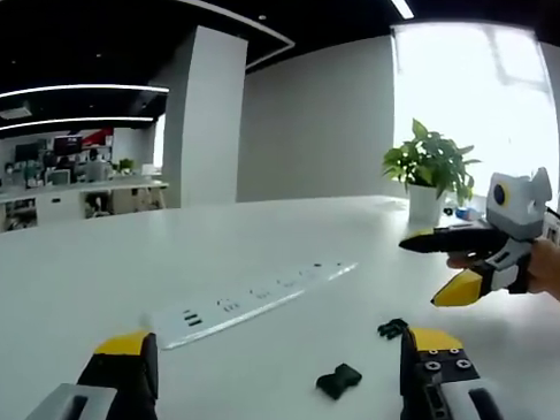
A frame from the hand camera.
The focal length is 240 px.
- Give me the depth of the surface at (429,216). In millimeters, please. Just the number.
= 748
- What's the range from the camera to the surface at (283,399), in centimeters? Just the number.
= 12.1
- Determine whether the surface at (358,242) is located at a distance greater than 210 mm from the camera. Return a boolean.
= True
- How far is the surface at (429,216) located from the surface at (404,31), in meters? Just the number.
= 2.442
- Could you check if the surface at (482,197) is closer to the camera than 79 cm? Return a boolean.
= False
